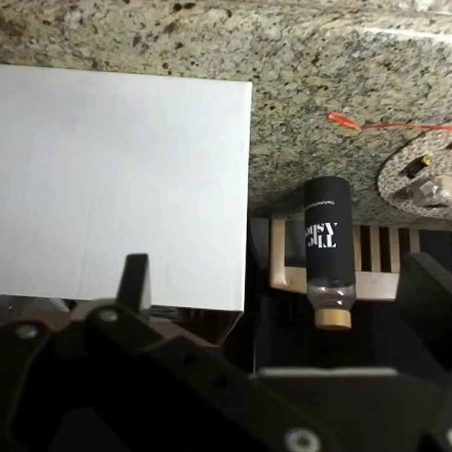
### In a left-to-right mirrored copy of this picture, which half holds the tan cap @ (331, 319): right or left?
Left

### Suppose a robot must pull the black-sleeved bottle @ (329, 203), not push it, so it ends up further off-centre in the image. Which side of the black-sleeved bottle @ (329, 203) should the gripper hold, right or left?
Right

